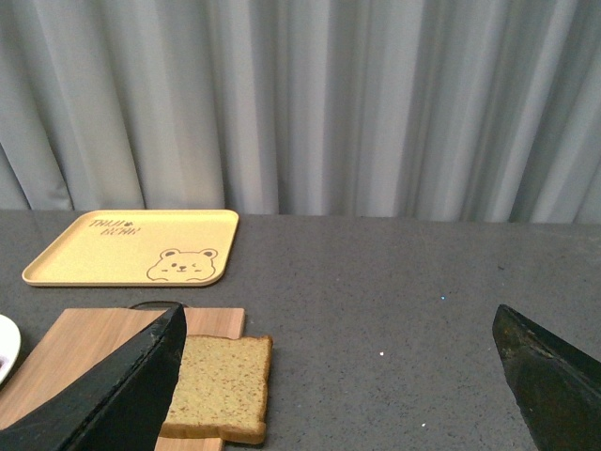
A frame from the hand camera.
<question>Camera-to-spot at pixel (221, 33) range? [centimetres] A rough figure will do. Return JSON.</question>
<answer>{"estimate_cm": 61}</answer>
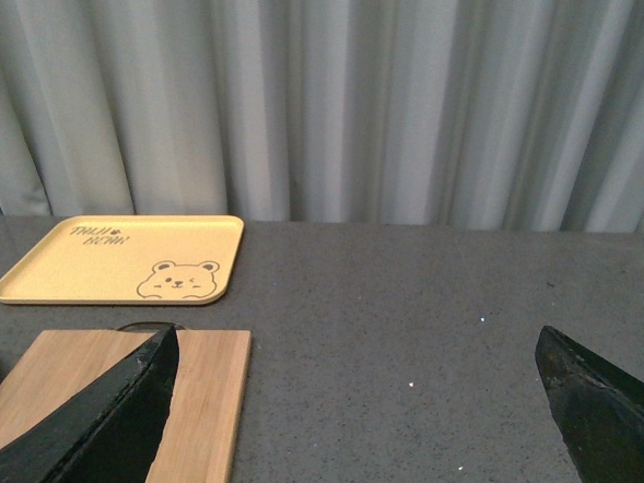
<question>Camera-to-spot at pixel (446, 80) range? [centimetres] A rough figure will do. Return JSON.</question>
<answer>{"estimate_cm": 64}</answer>
